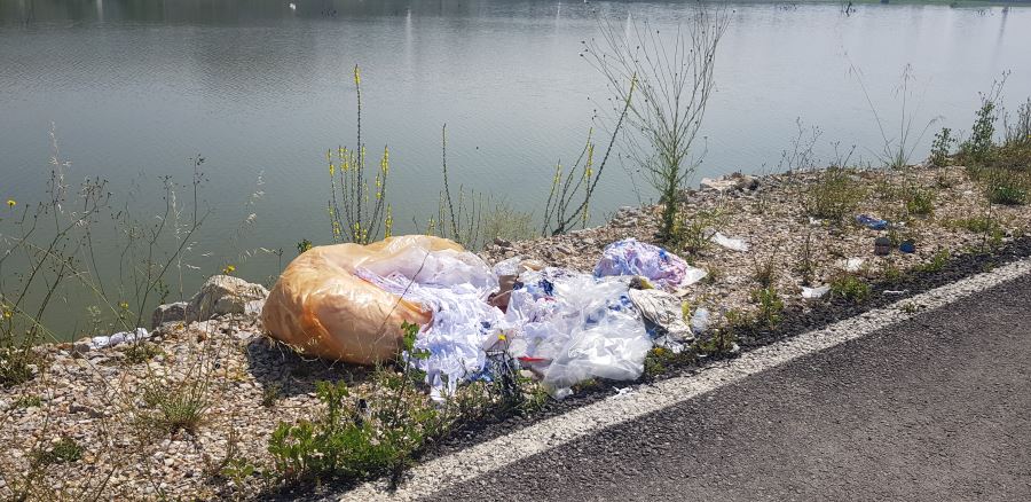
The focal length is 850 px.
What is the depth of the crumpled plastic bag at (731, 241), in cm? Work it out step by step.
Edges: (710, 237), (748, 249)
Physical size ~ 26.5 cm
Size in pixels = sqrt((748 - 710)**2 + (249 - 237)**2) = 40 px
Distance = focal length * physical size / size in pixels = 850 * 26.5 / 40 = 563.1 cm
